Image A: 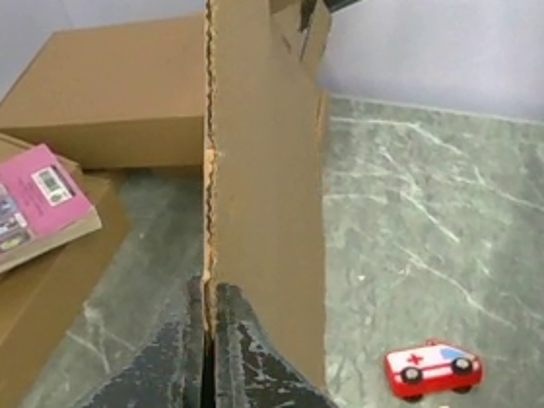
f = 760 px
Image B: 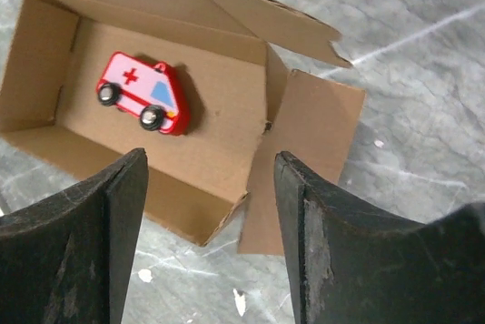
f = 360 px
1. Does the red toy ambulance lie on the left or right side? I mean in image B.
left
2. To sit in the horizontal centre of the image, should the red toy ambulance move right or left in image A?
left
